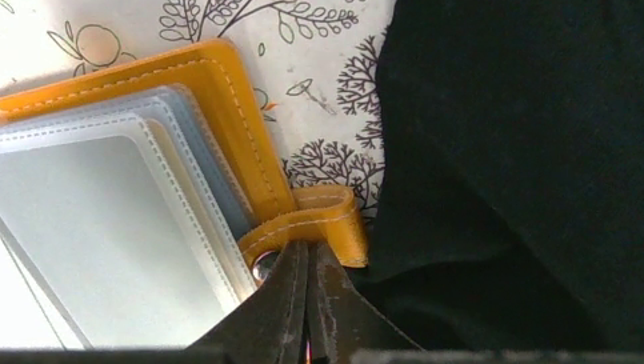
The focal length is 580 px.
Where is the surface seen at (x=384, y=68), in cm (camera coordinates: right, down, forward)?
(1.3, -2.4, 12.4)

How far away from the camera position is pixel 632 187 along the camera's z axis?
0.10 metres

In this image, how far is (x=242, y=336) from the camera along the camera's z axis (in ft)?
0.28

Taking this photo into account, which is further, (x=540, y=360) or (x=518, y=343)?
(x=518, y=343)

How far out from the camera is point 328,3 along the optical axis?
0.389 feet

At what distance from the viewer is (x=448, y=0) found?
0.11m

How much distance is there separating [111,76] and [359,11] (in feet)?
0.19

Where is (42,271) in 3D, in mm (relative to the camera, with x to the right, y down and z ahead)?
(-75, 24, 153)

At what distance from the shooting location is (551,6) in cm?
10.3

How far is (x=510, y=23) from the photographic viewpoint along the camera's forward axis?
0.11 metres

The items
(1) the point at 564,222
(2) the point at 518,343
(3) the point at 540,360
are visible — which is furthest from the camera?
(2) the point at 518,343

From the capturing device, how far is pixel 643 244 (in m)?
0.10

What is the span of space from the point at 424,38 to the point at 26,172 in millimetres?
96

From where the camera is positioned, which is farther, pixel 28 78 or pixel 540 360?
pixel 28 78

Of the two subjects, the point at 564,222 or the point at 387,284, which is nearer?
the point at 564,222

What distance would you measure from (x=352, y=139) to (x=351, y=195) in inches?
0.57

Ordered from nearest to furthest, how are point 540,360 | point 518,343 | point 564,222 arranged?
point 540,360 → point 564,222 → point 518,343

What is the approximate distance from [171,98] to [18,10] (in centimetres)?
3.9

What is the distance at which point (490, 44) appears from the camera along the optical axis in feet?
0.36

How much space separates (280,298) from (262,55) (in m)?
0.05

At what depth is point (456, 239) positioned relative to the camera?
13.1 centimetres

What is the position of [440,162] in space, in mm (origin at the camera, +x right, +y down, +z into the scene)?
(25, -4, 123)

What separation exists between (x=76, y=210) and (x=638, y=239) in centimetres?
12.0
